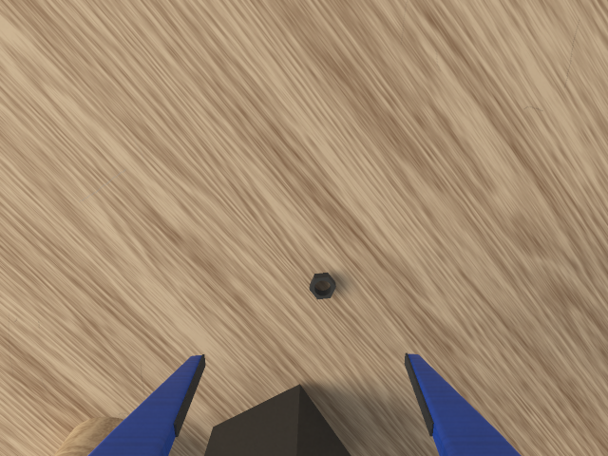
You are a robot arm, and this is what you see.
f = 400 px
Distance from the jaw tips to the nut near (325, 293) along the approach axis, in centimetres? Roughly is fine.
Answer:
4 centimetres
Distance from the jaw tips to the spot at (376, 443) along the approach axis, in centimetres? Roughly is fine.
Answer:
4 centimetres
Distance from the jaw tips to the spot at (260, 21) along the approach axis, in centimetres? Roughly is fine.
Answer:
4 centimetres
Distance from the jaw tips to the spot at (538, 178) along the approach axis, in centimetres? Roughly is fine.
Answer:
4 centimetres
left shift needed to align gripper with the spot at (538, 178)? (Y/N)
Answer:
N
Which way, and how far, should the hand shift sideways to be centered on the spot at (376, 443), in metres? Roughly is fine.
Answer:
right: 0.03 metres
